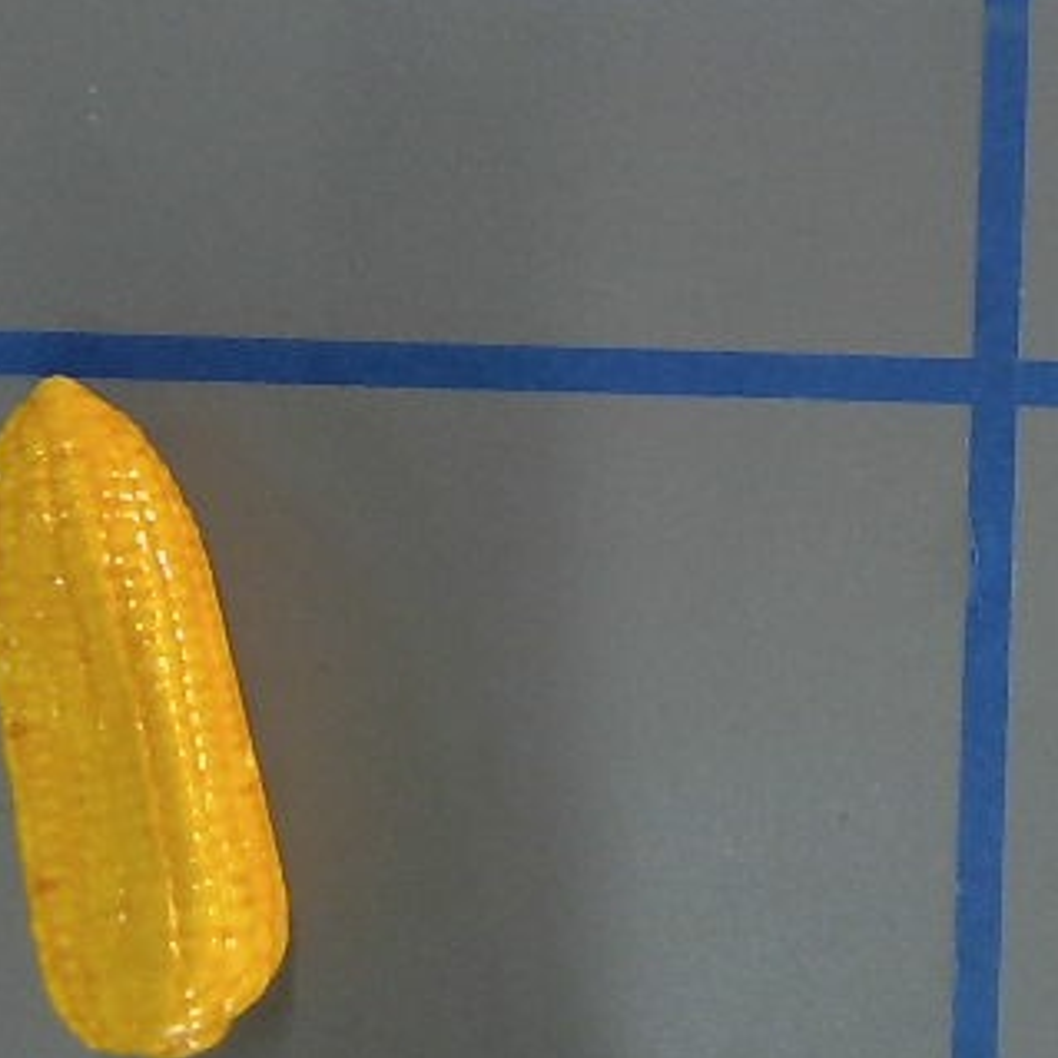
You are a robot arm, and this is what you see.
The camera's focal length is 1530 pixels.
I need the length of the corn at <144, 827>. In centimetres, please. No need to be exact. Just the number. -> 14
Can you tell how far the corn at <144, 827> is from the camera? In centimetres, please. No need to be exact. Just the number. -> 30
